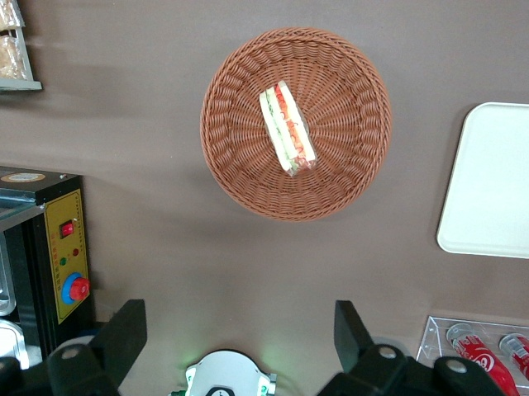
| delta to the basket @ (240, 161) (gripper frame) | left: 3.2 cm, then up: 5.7 cm, then forward: 40.9 cm |
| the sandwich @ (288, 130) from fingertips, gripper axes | right: 4.5 cm, then up: 10.4 cm, then forward: 31.1 cm |
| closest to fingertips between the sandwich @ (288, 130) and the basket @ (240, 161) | the sandwich |
